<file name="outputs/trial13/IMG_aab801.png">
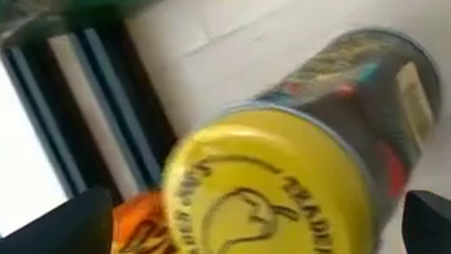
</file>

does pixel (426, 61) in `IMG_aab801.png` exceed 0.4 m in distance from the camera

no

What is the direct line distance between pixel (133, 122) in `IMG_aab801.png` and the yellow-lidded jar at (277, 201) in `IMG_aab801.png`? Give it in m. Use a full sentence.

The Euclidean distance from pixel (133, 122) in `IMG_aab801.png` to the yellow-lidded jar at (277, 201) in `IMG_aab801.png` measures 0.153 m.

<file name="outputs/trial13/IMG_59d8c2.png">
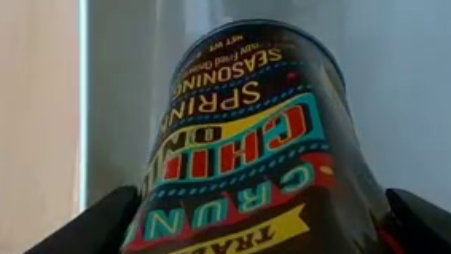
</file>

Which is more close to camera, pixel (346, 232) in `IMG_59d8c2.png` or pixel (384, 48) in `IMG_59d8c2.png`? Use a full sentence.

Depth-wise, of pixel (346, 232) in `IMG_59d8c2.png` and pixel (384, 48) in `IMG_59d8c2.png`, the nearer is pixel (346, 232) in `IMG_59d8c2.png`.

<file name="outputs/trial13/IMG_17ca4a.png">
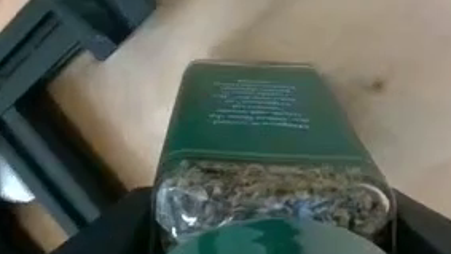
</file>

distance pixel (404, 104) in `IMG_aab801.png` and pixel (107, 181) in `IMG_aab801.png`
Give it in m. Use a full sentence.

In the real scene, pixel (404, 104) in `IMG_aab801.png` and pixel (107, 181) in `IMG_aab801.png` are separated by 0.180 m, point to point.

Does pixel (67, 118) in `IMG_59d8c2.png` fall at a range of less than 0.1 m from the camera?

no

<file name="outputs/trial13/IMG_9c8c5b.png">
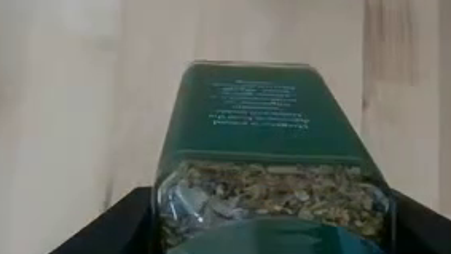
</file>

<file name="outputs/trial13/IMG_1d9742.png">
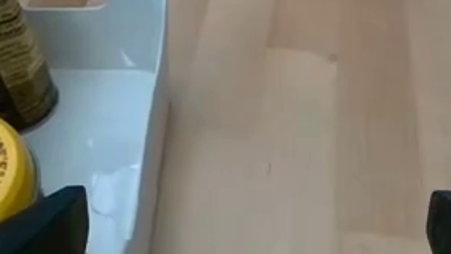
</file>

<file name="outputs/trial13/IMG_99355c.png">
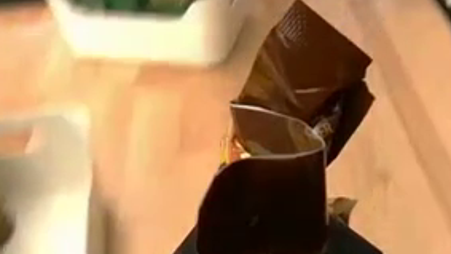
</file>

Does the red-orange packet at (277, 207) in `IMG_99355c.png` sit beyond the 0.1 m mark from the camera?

no

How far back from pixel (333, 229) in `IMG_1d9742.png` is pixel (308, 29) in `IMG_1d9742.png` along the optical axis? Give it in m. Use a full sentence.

Along the optical axis, pixel (308, 29) in `IMG_1d9742.png` lies beyond pixel (333, 229) in `IMG_1d9742.png` by 0.096 m.

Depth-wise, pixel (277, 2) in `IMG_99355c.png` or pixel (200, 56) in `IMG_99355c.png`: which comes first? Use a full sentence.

Depth-wise, of pixel (277, 2) in `IMG_99355c.png` and pixel (200, 56) in `IMG_99355c.png`, the nearer is pixel (200, 56) in `IMG_99355c.png`.

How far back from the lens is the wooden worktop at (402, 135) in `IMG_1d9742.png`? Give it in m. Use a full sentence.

The distance between the lens and the wooden worktop at (402, 135) in `IMG_1d9742.png` is 0.305 m.

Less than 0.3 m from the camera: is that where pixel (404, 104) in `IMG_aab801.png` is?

yes

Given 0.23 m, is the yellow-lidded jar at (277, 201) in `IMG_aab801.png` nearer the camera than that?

yes

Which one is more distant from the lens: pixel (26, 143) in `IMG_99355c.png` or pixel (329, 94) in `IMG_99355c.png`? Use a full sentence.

Seen from the camera, of pixel (26, 143) in `IMG_99355c.png` and pixel (329, 94) in `IMG_99355c.png` the further one is pixel (26, 143) in `IMG_99355c.png`.

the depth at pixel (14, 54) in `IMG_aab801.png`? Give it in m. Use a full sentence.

The distance between the lens and pixel (14, 54) in `IMG_aab801.png` is 0.265 m.

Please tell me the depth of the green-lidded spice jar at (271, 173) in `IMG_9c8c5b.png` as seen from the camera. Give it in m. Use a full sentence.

The green-lidded spice jar at (271, 173) in `IMG_9c8c5b.png` sits 0.088 m from the camera.

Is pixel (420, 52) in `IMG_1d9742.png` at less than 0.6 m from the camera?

yes

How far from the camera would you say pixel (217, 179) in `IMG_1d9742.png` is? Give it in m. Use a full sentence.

The estimated depth of pixel (217, 179) in `IMG_1d9742.png` from the camera is 0.287 m.

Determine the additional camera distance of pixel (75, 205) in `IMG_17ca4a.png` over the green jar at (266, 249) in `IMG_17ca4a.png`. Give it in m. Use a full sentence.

Pixel (75, 205) in `IMG_17ca4a.png` is more remote from the camera than the green jar at (266, 249) in `IMG_17ca4a.png` by 0.114 m.

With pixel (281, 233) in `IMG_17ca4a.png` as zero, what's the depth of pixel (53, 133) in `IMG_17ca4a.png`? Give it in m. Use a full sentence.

The front-to-back separation from pixel (281, 233) in `IMG_17ca4a.png` back to pixel (53, 133) in `IMG_17ca4a.png` is 0.110 m.

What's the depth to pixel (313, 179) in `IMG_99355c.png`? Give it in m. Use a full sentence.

Along the camera's viewing axis, pixel (313, 179) in `IMG_99355c.png` is 0.072 m out.

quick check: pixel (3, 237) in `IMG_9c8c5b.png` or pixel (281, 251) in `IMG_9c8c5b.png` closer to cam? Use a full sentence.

Weighing pixel (3, 237) in `IMG_9c8c5b.png` against pixel (281, 251) in `IMG_9c8c5b.png` for camera distance, the nearer is pixel (281, 251) in `IMG_9c8c5b.png`.

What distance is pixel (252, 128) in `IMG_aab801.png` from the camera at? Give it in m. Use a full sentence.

The range from the camera to pixel (252, 128) in `IMG_aab801.png` is 0.099 m.

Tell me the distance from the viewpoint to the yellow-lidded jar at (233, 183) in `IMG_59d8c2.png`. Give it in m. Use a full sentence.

From where the picture was taken, the yellow-lidded jar at (233, 183) in `IMG_59d8c2.png` is about 0.078 m away.

